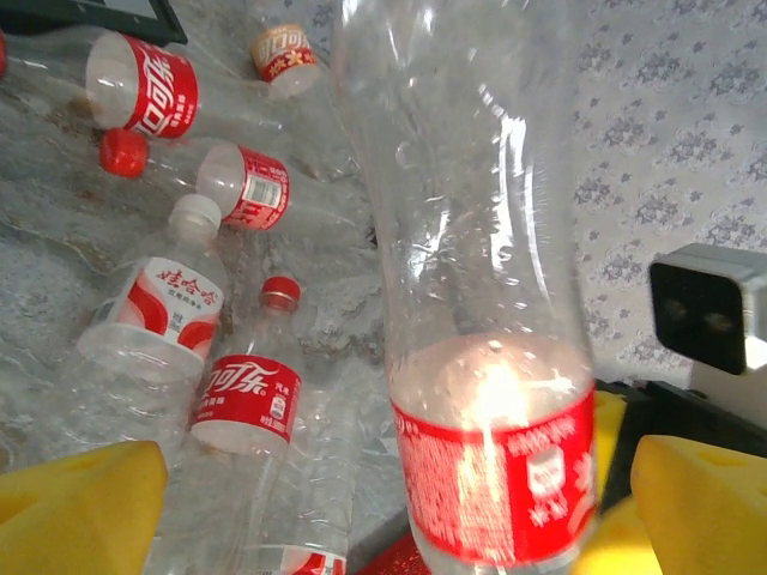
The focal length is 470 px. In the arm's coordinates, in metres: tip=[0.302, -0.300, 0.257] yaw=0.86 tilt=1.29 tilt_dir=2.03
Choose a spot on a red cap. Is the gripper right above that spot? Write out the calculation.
Red cap: pixel (124, 155)
Spot straight below the gripper: left of the picture
Error right in the picture ≈ -0.033 m (as if seen from straight overhead; perspective puts the point's pixel right of the landing spot)
Error up in the picture ≈ 0.214 m
Picture right, in the arm's axes = (cos(yaw), sin(yaw)) = (cos(0.86), sin(0.86)) = (0.652, 0.758)
Picture up, in the arm's axes = (-sin(yaw), cos(yaw)) = (-0.758, 0.652)
Move = error right · picture right + error up · picture up = -0.033 · (0.652, 0.758) + 0.214 · (-0.758, 0.652) = (-0.184, 0.115) m
New position = tip + move = (0.302, -0.300) + (-0.184, 0.115) = (0.118, -0.185) m
Length of the move = √((-0.184)² + 0.115²) = 0.217 m
Lined up (within 0.02 m)? 0.217 ≥ 0.02, so no
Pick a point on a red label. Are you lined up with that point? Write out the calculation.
Red label: pixel (505, 497)
Spot straight below the gripper: left of the picture
Error right in the picture ≈ 0.046 m
Error up in the picture ≈ 0.002 m
Picture right, in the arm's axes = (cos(yaw), sin(yaw)) = (cos(0.86), sin(0.86)) = (0.652, 0.758)
Picture up, in the arm's axes = (-sin(yaw), cos(yaw)) = (-0.758, 0.652)
Move = error right · picture right + error up · picture up = 0.046 · (0.652, 0.758) + 0.002 · (-0.758, 0.652) = (0.028, 0.036) m
New position = tip + move = (0.302, -0.300) + (0.028, 0.036) = (0.330, -0.264) m
Length of the move = √(0.028² + 0.036²) = 0.046 m
Lined up (within 0.02 m)? 0.046 ≥ 0.02, so no
